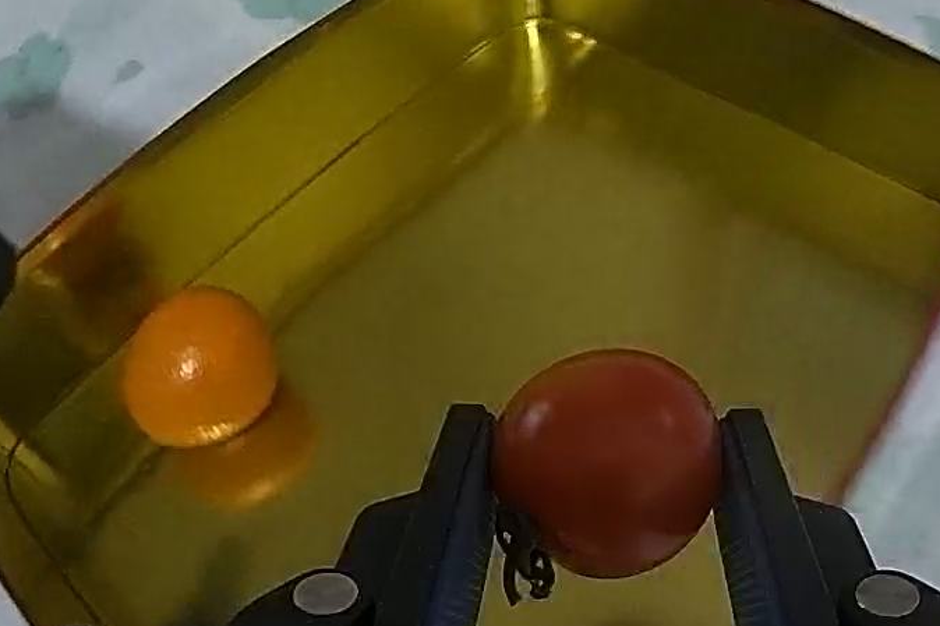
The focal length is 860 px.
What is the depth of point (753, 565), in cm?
8.8
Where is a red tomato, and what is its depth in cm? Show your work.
Pixel: (608, 444)
Endpoints: (534, 377), (691, 537)
Apparent size = √((691 − 534)² + (537 − 377)²) = 224 px
Real size ≈ 3.0 cm
Depth = focal length × real size / apparent size = 860 × 3.0 / 224 = 11.5 cm
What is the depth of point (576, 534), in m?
0.105
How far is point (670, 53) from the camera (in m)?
0.273
